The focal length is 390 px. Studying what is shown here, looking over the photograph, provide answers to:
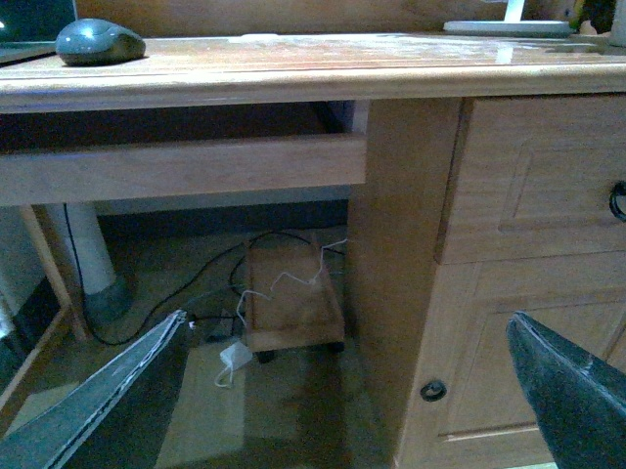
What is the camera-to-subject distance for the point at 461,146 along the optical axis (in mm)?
403

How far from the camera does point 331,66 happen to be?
353mm

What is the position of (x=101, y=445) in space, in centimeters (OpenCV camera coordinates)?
(-3.6, 3.5, 6.6)

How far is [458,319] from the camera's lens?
531 mm

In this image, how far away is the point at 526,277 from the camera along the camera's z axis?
1.642 feet

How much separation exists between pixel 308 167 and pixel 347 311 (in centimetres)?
81.8

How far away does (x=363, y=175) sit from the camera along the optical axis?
1.227 feet

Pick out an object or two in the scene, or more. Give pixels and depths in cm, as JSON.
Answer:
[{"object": "mouse", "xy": [101, 42], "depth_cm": 37.5}]

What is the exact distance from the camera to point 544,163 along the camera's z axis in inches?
16.28

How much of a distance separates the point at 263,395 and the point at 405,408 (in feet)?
1.377

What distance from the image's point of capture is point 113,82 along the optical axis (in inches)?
12.59

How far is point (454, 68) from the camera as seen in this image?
0.347 metres

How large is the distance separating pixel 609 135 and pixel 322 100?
0.308 meters

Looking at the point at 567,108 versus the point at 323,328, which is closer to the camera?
the point at 567,108

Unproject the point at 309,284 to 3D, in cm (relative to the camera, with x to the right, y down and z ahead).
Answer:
(-1.1, 13.6, 116.3)

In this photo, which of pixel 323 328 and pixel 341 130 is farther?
pixel 323 328

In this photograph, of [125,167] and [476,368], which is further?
[476,368]

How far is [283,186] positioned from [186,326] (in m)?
0.268
